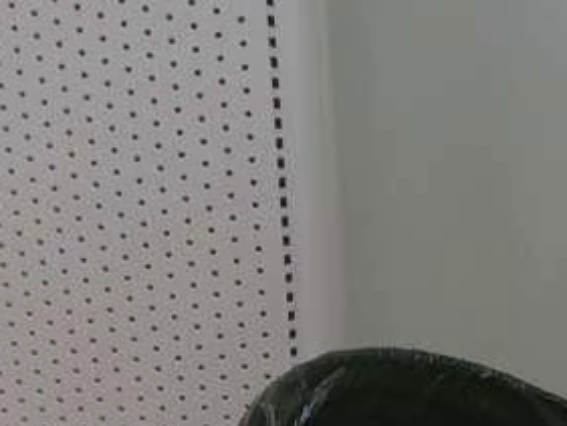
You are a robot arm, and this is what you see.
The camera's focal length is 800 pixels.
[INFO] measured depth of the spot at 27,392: 60.3 centimeters.
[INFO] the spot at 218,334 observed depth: 58.1 centimeters.
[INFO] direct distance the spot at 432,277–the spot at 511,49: 28.8 centimeters.
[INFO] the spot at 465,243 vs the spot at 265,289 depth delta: 46.3 centimeters.
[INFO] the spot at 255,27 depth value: 56.2 centimeters.
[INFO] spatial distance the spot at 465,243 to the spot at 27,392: 62.0 centimeters.
